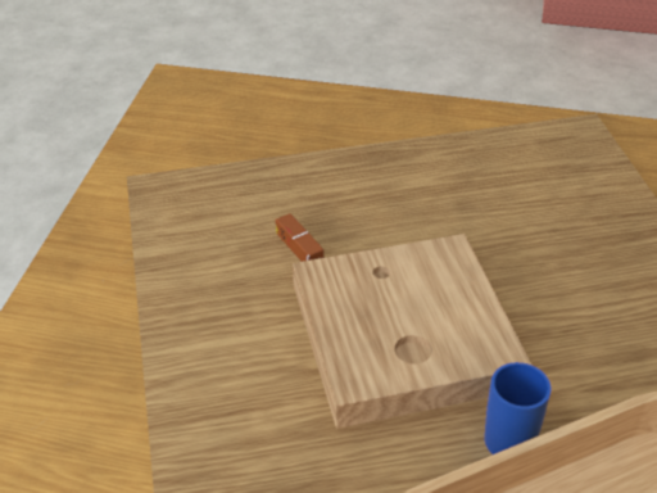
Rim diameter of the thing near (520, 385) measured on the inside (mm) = 34
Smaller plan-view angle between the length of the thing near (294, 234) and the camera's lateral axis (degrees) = 58
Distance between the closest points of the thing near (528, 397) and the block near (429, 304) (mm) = 20
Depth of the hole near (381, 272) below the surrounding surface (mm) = 6
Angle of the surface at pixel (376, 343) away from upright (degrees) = 90
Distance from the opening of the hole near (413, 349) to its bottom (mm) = 8
